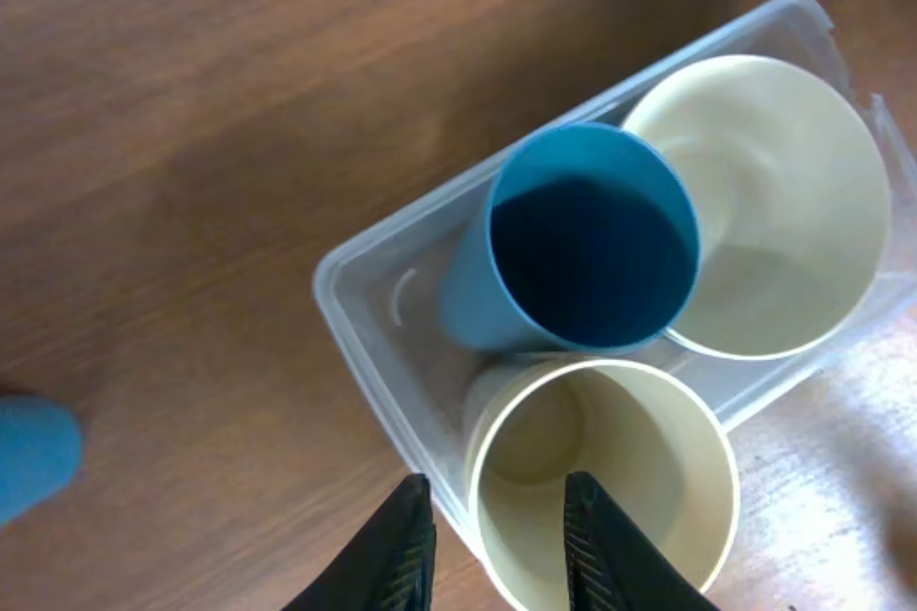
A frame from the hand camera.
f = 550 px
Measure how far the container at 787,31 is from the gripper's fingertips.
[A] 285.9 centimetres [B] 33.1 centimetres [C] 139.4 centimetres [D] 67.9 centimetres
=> [B] 33.1 centimetres
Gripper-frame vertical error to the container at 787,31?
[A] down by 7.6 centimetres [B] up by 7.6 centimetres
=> [B] up by 7.6 centimetres
